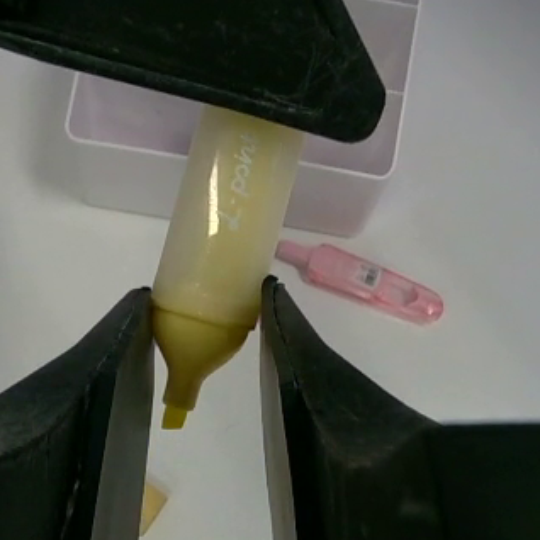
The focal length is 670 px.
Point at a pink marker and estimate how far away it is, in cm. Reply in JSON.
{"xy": [331, 269], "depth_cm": 41.2}
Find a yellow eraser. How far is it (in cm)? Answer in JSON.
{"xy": [157, 503], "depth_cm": 33.6}
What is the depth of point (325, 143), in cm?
43.4
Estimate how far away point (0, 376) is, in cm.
37.4
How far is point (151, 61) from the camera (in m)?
0.125
